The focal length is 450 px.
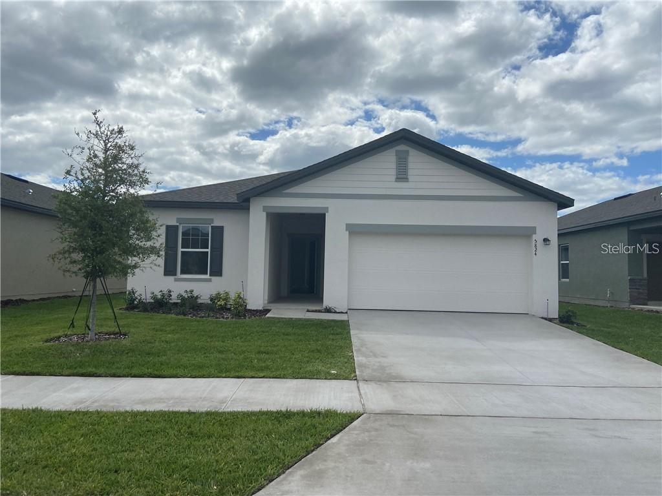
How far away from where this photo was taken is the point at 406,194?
13.2 metres

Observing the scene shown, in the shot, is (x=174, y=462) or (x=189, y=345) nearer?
(x=174, y=462)

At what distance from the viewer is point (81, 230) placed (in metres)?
8.24

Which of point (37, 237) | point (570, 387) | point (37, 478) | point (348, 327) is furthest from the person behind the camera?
point (37, 237)

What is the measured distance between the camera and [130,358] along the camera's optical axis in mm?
7496

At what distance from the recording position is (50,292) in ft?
57.9

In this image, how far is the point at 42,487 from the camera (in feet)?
11.5

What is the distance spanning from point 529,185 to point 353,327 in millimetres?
6587

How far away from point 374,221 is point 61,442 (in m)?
10.0

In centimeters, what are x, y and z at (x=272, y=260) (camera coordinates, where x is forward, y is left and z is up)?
(1502, 195, -42)

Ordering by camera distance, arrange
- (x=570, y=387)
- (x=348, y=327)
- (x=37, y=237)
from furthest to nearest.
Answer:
(x=37, y=237), (x=348, y=327), (x=570, y=387)

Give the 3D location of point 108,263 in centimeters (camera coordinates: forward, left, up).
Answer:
(839, 414, -28)

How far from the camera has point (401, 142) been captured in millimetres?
13266

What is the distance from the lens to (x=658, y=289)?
17641 millimetres

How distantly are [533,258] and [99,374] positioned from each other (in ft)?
37.1

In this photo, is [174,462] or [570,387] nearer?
[174,462]

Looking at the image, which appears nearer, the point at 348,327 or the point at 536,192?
the point at 348,327

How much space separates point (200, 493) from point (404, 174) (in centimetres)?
1102

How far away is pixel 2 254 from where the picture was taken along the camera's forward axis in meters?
15.3

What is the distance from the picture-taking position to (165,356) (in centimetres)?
767

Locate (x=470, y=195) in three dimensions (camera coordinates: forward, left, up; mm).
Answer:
(13156, -4072, 1540)

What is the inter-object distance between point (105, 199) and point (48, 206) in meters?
11.5

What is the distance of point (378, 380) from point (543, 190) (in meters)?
8.78
